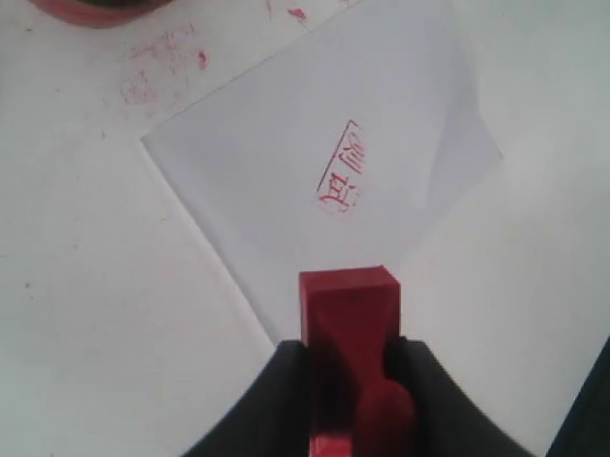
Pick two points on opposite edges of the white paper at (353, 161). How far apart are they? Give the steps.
True size: about 10.1 cm
Edges: (281, 51), (411, 248)
Size in the image = sqrt((411 - 281)^2 + (248 - 51)^2) = 236 px
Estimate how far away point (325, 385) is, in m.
0.094
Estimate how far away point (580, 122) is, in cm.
32.0
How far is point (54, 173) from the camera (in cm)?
16.1
